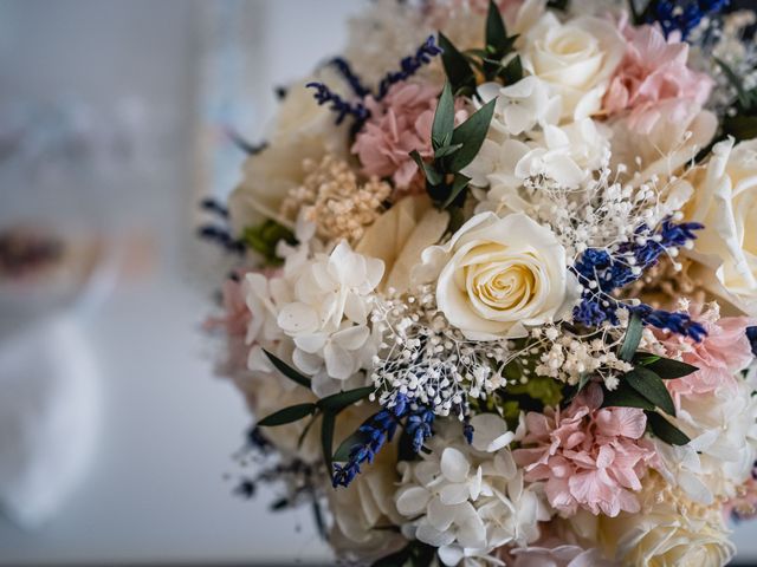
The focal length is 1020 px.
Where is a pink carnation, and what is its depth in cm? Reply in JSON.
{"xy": [588, 455], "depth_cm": 35.2}
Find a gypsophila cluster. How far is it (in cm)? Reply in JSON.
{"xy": [597, 208], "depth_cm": 35.4}
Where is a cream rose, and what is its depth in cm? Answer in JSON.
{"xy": [728, 222], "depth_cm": 34.1}
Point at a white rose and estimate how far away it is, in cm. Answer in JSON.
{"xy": [288, 155], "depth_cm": 42.2}
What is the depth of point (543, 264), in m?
0.338
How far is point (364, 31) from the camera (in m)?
0.477
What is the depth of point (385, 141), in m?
0.382
